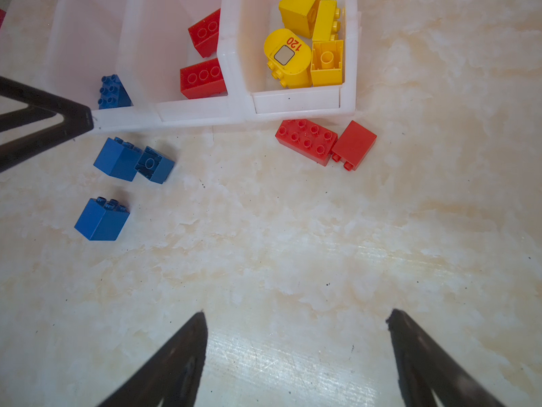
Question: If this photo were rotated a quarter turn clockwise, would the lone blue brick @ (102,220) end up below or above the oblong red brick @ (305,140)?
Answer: Above

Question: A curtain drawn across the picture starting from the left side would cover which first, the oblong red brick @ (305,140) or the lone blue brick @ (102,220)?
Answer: The lone blue brick

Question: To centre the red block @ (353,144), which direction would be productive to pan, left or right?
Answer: Right

